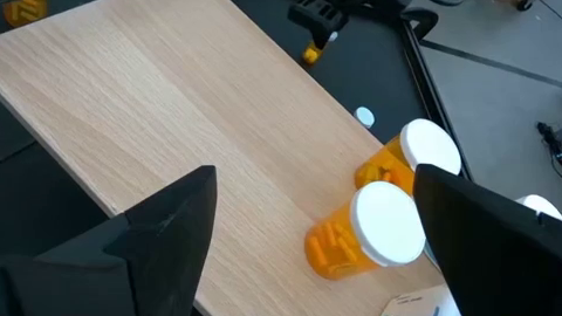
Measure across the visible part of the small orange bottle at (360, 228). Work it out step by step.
Real size ~ 4.2 cm
Edge pixels: (353, 198), (371, 270)
Size in pixels = sqrt((371 - 353)**2 + (270 - 198)**2) = 74 px
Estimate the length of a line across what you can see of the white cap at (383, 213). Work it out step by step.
Real size ~ 4.3 cm
Edge pixels: (373, 183), (400, 264)
Size in pixels = sqrt((400 - 373)**2 + (264 - 183)**2) = 85 px
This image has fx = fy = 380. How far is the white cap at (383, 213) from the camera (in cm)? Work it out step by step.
Distance = focal length * real size / size in pixels = 380 * 4.3 / 85 = 19.2 cm
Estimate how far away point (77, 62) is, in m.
0.246
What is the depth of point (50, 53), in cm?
24.2
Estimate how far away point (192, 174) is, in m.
0.098
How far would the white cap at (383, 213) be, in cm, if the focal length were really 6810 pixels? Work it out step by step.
Distance = focal length * real size / size in pixels = 6810 * 4.3 / 85 = 344.5 cm
